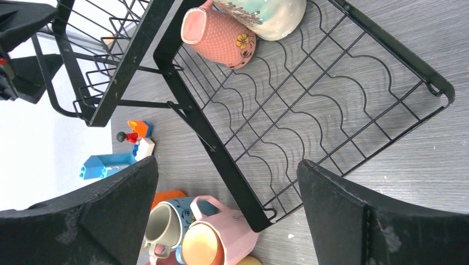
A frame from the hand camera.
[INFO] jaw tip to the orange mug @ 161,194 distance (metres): 0.40
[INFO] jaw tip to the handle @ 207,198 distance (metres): 0.27
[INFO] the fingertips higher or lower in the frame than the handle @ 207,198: higher
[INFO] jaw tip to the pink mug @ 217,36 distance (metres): 0.25
